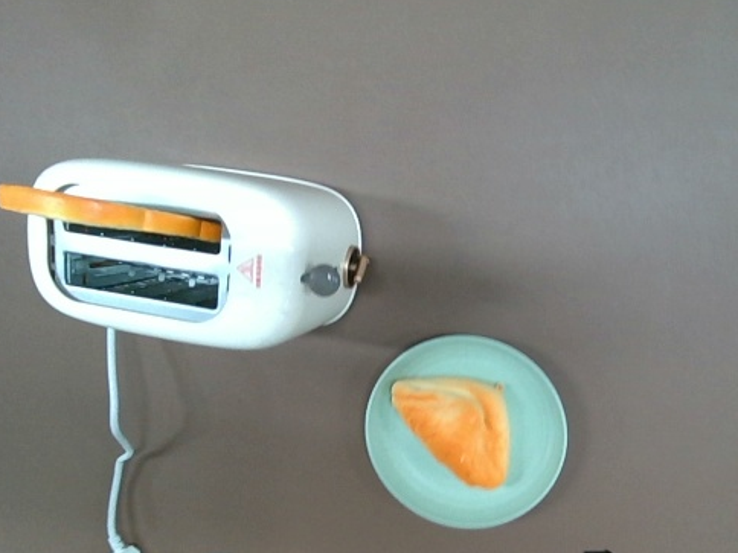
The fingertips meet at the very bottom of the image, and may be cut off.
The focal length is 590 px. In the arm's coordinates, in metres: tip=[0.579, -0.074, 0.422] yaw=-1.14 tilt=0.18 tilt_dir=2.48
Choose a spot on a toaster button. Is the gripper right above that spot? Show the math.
Toaster button: pixel (322, 279)
Where the gripper would land: (514, 309)
Gap right in the picture ~ -0.131 m
Gap up in the picture ~ 0.045 m
Picture right, in the arm's axes = (cos(yaw), sin(yaw)) = (cos(-1.14), sin(-1.14)) = (0.418, -0.909)
Picture up, in the arm's axes = (-sin(yaw), cos(yaw)) = (0.909, 0.418)
Move = gap right * picture right + gap up * picture up = -0.131 * (0.418, -0.909) + 0.045 * (0.909, 0.418) = (-0.014, 0.138) m
Target = tip + move = (0.579, -0.074) + (-0.014, 0.138) = (0.565, 0.064) m
Distance to move = sqrt((-0.014)**2 + 0.138**2) = 0.139 m
Lined up (within 0.02 m)? 0.139 >= 0.02, so no
